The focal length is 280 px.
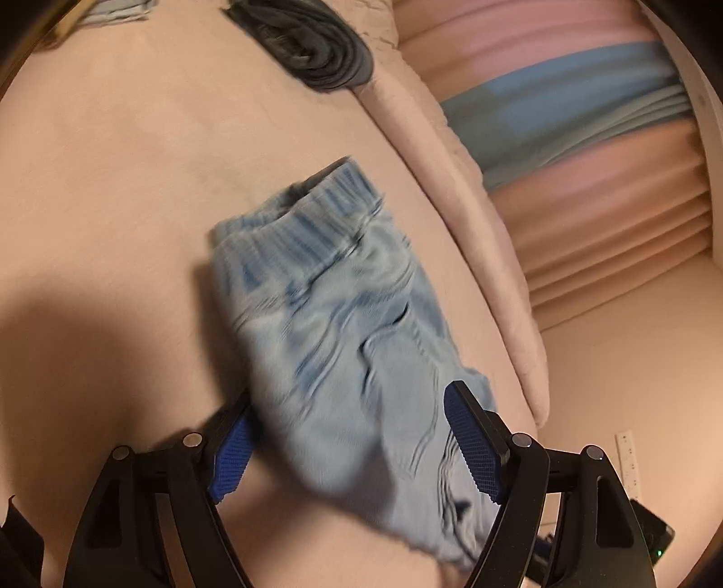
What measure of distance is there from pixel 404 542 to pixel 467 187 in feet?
1.989

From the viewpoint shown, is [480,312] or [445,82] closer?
[480,312]

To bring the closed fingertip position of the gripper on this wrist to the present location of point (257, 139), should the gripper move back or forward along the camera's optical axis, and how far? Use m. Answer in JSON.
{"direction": "forward", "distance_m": 0.037}

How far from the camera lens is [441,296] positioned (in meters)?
0.372

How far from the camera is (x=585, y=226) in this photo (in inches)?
42.32

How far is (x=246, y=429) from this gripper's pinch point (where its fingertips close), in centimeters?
5.9

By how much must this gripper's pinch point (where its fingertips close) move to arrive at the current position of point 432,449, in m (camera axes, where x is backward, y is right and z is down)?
(-0.059, 0.055, 0.072)

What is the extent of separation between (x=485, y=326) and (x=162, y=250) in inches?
23.40

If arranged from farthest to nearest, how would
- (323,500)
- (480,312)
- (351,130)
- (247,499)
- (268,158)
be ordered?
(480,312)
(351,130)
(268,158)
(323,500)
(247,499)

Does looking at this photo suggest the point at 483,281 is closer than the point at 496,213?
Yes

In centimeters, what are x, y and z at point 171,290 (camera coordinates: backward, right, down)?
(-9.4, -7.6, -0.7)

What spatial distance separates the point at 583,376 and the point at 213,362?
1705 millimetres

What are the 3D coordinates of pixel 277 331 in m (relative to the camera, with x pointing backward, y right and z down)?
(-0.105, -0.032, 0.009)

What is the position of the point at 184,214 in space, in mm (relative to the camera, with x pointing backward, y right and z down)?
(-107, -82, -44)

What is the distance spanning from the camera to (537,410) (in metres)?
0.809

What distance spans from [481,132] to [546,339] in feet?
4.235

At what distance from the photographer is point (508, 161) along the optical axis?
1.046m

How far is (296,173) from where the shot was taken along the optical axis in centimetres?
19.3

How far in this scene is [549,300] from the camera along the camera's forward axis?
140.0 cm

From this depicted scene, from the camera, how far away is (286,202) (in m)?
0.164

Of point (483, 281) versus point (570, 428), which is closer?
point (483, 281)

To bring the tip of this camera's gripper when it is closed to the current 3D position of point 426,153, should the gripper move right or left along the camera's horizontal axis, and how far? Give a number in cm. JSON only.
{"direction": "right", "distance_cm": 12.8}

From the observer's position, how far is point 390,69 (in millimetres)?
621

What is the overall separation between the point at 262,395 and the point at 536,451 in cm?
9.5

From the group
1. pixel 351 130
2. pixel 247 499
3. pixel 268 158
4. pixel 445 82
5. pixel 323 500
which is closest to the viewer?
pixel 247 499

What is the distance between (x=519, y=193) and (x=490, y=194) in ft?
0.510

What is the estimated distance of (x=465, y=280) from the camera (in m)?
0.532
